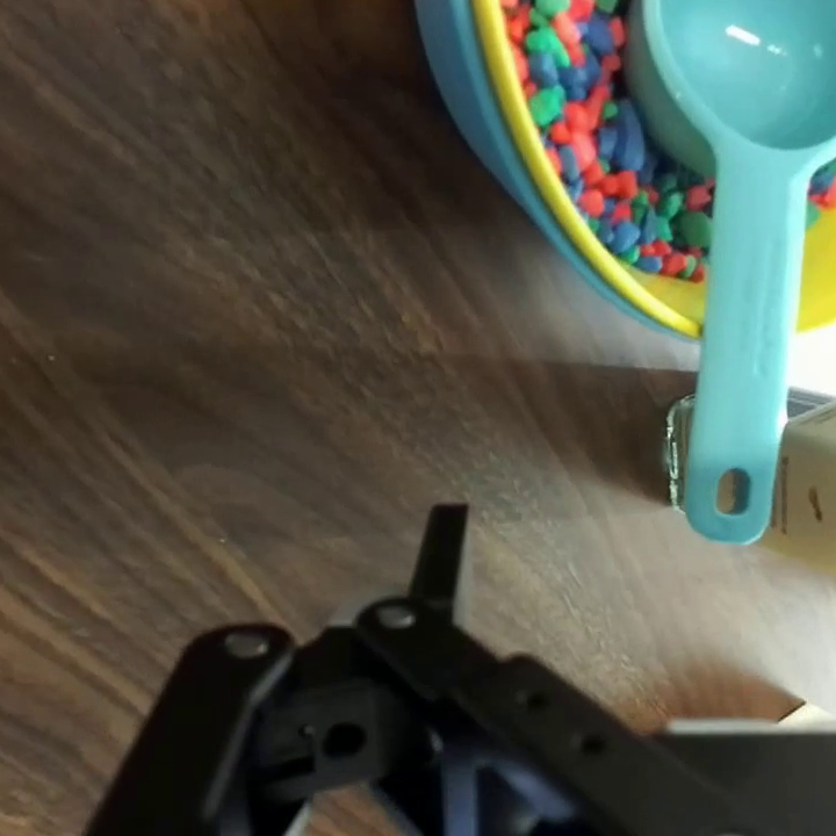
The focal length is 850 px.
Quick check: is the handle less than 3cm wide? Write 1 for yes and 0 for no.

1

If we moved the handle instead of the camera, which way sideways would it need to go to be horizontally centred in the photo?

left

